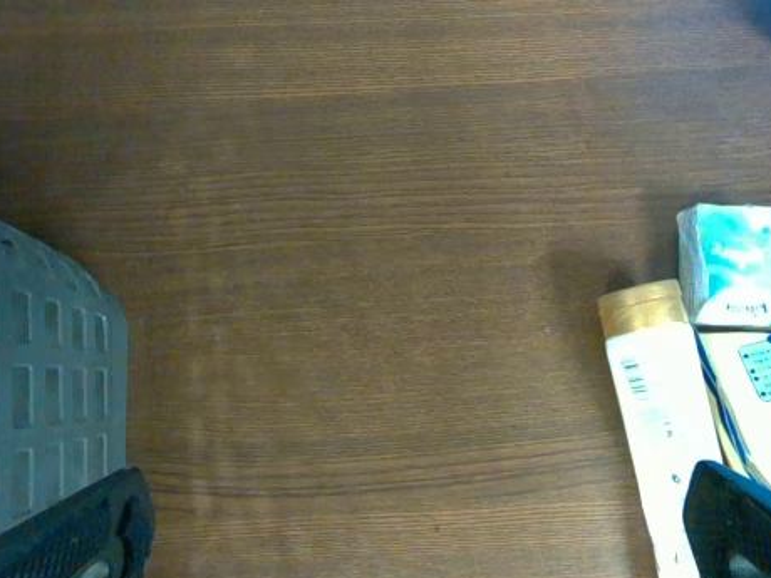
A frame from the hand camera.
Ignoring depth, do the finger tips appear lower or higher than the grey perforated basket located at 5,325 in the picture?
lower

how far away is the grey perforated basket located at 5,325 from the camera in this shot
22 cm

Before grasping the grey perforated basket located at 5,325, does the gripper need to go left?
yep

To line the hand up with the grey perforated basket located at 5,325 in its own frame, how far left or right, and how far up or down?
left: 17 cm, then down: 3 cm

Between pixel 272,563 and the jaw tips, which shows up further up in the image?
the jaw tips

